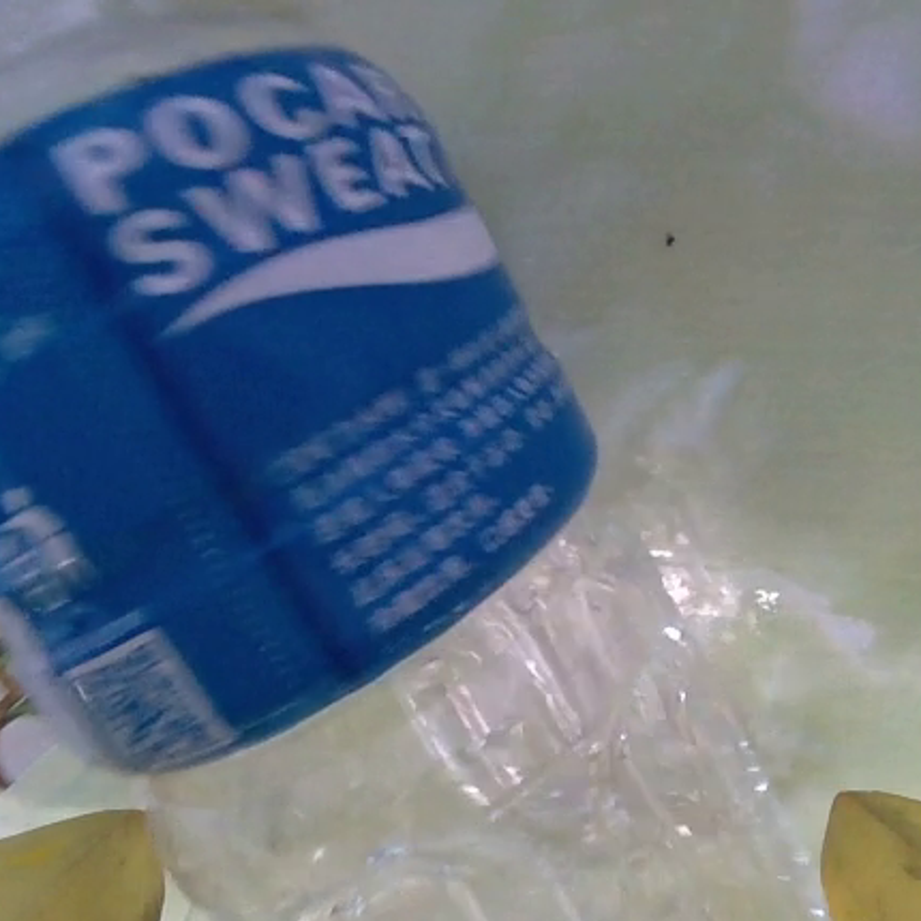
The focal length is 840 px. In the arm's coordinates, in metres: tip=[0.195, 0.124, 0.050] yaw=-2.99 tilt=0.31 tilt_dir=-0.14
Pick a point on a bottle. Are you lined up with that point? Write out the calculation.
Bottle: pixel (180, 348)
Going straight down, the gripper lands at: (561, 670)
Offset right in the picture: about -0.017 m
Offset up in the picture: about 0.057 m
Picture right, in the arm's axes = (cos(yaw), sin(yaw)) = (cos(-2.99), sin(-2.99)) = (-0.989, -0.151)
Picture up, in the arm's axes = (-sin(yaw), cos(yaw)) = (0.151, -0.989)
Move = offset right * picture right + offset up * picture up = -0.017 * (-0.989, -0.151) + 0.057 * (0.151, -0.989) = (0.025, -0.054) m
Goal = tip + move = (0.195, 0.124) + (0.025, -0.054) = (0.220, 0.070) m
Length of the move = sqrt(0.025^2 + (-0.054)^2) = 0.060 m
Lined up (within 0.02 m)? 0.060 >= 0.02, so no
